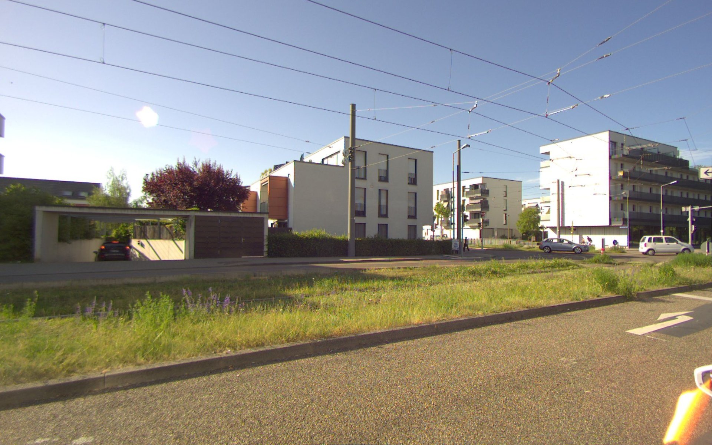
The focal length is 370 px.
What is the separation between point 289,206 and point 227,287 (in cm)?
1808

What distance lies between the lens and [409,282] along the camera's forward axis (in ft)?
35.8

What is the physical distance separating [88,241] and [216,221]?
49.0 ft

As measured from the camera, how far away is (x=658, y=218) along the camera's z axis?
5663 centimetres

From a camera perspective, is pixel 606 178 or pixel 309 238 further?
pixel 606 178

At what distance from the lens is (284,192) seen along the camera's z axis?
27.7 m

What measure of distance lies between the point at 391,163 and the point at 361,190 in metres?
3.83

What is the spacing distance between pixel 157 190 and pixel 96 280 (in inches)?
861

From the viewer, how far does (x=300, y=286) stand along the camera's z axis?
9647 millimetres

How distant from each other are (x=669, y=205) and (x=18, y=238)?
82122mm

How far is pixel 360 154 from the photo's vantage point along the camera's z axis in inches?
1190

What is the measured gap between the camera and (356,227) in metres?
29.8

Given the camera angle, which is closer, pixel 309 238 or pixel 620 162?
pixel 309 238

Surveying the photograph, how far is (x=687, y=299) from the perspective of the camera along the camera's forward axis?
7978 millimetres

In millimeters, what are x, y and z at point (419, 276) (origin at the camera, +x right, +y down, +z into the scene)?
(2002, 1614, 11914)

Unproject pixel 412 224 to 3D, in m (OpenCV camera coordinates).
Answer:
(4.82, -0.07, 33.06)

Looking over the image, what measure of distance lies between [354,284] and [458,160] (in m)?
26.5

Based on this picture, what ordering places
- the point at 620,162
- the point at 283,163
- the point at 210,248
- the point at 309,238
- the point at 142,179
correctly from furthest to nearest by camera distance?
1. the point at 620,162
2. the point at 142,179
3. the point at 283,163
4. the point at 309,238
5. the point at 210,248

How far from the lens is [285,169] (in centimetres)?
2823

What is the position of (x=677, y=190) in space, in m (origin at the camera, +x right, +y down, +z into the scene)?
(55.61, -5.77, 63.71)

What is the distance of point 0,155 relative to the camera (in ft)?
92.9

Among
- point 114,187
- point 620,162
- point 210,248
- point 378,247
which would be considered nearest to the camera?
point 210,248

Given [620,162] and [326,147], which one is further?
[620,162]
